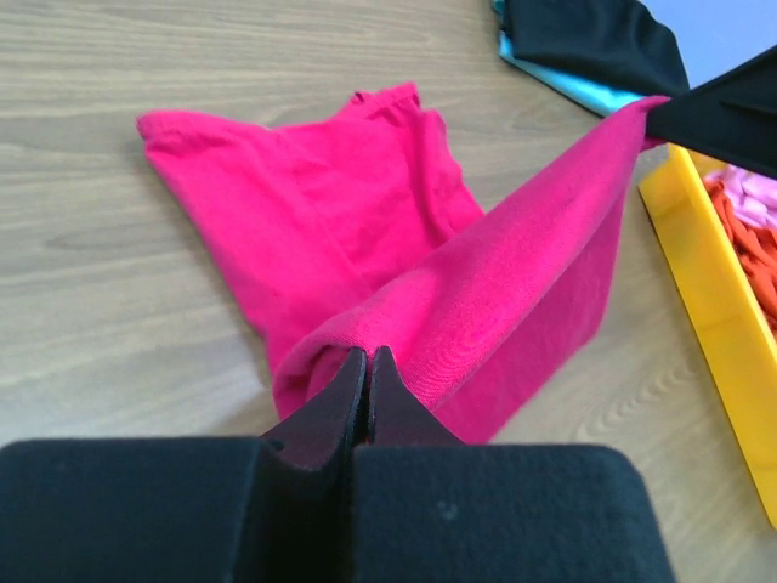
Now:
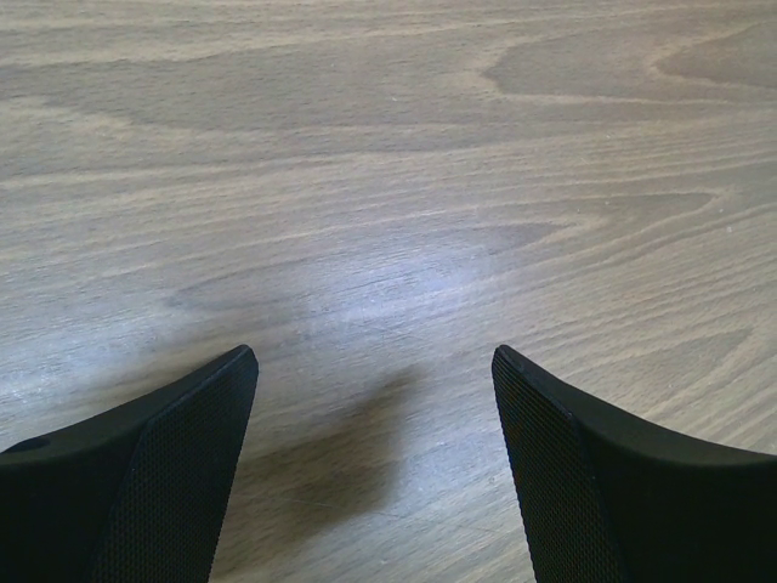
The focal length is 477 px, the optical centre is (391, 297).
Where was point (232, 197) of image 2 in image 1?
[91, 188]
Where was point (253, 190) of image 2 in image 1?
[105, 185]
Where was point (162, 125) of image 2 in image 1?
[45, 150]
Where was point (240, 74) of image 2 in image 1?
[99, 124]
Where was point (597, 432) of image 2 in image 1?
on the gripper
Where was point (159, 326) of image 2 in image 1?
[39, 257]
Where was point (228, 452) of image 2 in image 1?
on the gripper
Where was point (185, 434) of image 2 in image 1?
on the gripper
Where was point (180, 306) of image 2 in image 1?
[54, 246]
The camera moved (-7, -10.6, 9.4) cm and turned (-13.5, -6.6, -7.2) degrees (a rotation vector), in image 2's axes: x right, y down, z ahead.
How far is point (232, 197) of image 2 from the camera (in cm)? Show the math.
Match in image 1: (91, 188)
Lens distortion: small
Corrected for the turn = (91, 188) rotated by (13.5, 6.6, 7.2) degrees = (162, 36)
Shift in y = 36 − 197 = -161 px
Pixels from centre = 36 − 297 = -261 px
Depth = (focal length × move down − pixels from centre × move ahead) ÷ shift = (477 × (-10.6) − (-261) × 9.4) ÷ (-161) = (-5056.2 − (-2453.4)) ÷ (-161) = -2602.8 ÷ (-161) = 16.2 cm
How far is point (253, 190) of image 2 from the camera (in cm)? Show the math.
Match in image 1: (105, 185)
Lens distortion: small
Corrected for the turn = (105, 185) rotated by (13.5, 6.6, 7.2) degrees = (176, 34)
Shift in y = 34 − 190 = -156 px
Pixels from centre = 34 − 297 = -263 px
Depth = (focal length × move down − pixels from centre × move ahead) ÷ shift = (477 × (-10.6) − (-263) × 9.4) ÷ (-156) = (-5056.2 − (-2472.2)) ÷ (-156) = -2584 ÷ (-156) = 16.6 cm
